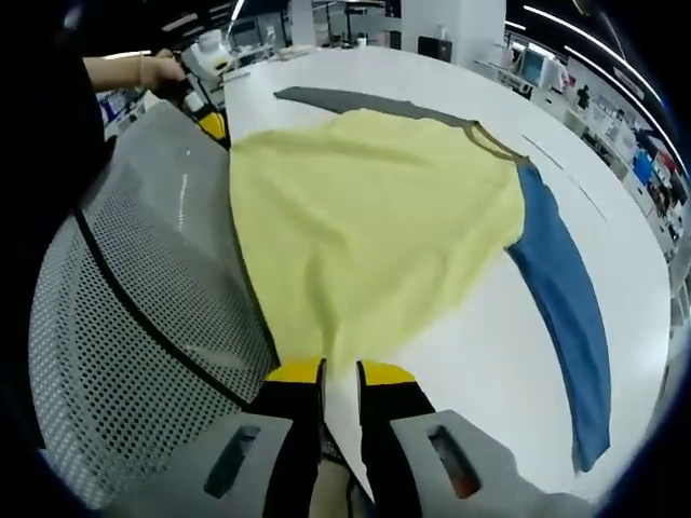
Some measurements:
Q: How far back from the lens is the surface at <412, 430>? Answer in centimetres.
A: about 5.1cm
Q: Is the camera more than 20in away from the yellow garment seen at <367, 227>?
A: no
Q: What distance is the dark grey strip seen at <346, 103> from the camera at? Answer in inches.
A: about 15.1in
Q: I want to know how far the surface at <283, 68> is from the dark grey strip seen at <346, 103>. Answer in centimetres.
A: about 69.1cm
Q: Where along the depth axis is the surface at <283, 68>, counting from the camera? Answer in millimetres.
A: about 729mm
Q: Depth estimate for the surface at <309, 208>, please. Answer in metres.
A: about 0.222m
